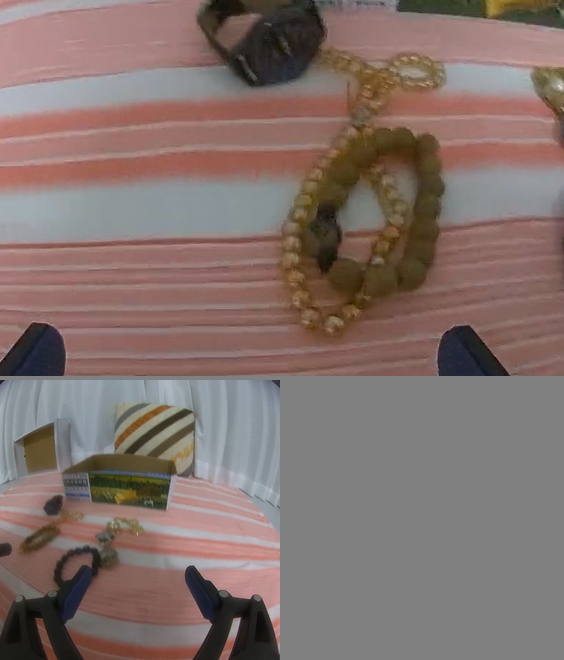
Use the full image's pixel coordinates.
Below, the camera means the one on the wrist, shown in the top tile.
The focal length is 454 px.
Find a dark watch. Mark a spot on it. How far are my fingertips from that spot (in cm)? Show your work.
Where the fingertips would meet: pixel (247, 316), depth: about 13.1 cm
Dark watch: pixel (263, 31), depth: about 19.3 cm
Ahead = object depth - fingertip depth = 19.3 - 13.1 = 6.2 cm
Right of the fingertips: about 0.7 cm
Down from the fingertips: about -10.9 cm
Total distance = sqrt(ahead^2 + right^2 + down^2) = sqrt(6.2^2 + 0.7^2 + (-10.9)^2) = 12.6 cm
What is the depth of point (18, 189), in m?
0.181
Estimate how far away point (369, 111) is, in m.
0.198
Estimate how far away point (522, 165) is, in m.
0.180
